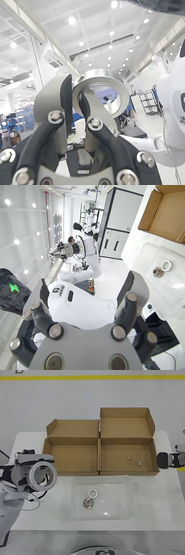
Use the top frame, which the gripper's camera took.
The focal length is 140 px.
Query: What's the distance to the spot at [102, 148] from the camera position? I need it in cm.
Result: 8.1 centimeters
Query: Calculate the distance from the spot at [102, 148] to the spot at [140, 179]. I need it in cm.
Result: 2.3 centimeters
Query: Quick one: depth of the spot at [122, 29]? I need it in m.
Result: 6.249 meters
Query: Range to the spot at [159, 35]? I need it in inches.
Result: 276.6 inches
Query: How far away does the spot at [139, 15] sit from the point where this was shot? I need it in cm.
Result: 561.2 centimeters
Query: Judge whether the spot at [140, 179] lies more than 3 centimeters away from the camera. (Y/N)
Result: Y
